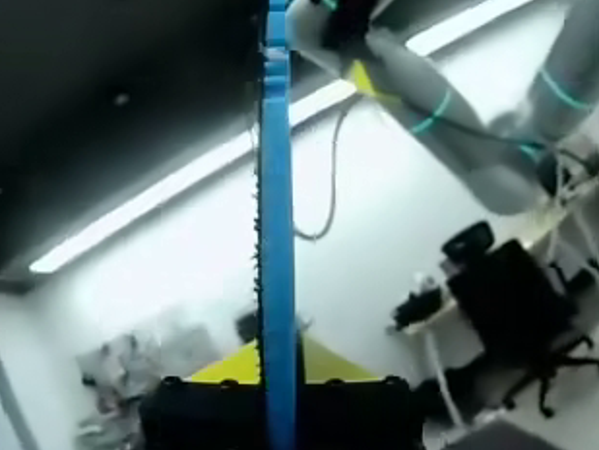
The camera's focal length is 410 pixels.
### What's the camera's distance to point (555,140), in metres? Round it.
0.50 m

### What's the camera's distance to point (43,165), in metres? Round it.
2.91 m

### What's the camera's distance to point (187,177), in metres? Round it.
2.96 m

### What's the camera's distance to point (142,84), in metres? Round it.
2.85 m

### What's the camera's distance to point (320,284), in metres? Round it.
3.09 m

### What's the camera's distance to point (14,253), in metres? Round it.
2.92 m

